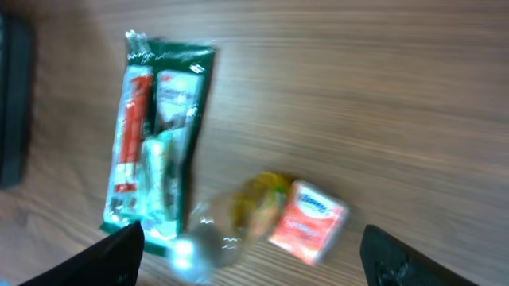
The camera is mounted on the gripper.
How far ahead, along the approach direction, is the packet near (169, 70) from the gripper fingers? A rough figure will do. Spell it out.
Twenty-seven centimetres

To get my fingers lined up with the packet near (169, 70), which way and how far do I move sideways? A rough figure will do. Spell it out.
Left: eleven centimetres

